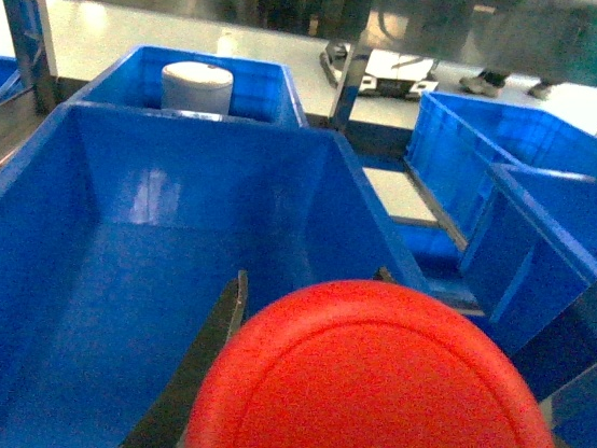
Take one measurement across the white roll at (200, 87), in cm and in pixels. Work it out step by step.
Actual span ≈ 13.6 cm
Endpoints: (162, 83), (231, 91)
Apparent span = sqrt((231 - 162)^2 + (91 - 83)^2) = 69 px
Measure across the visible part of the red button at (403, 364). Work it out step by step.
Actual span ≈ 5.1 cm
Endpoints: (212, 364), (512, 364)
Apparent span = 512 - 212 = 300 px
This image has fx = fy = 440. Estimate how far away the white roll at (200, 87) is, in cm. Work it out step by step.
Distance from the camera = focal length * actual span / apparent span = 440 * 13.6 / 69 = 86.7 cm
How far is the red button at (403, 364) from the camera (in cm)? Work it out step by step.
Distance from the camera = focal length * actual span / apparent span = 440 * 5.1 / 300 = 7.5 cm
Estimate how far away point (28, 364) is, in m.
0.407
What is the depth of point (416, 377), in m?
0.069
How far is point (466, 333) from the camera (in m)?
0.075
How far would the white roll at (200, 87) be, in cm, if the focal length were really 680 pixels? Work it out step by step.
Distance from the camera = focal length * actual span / apparent span = 680 * 13.6 / 69 = 134.0 cm
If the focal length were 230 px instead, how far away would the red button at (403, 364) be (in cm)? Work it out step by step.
Distance from the camera = focal length * actual span / apparent span = 230 * 5.1 / 300 = 3.9 cm
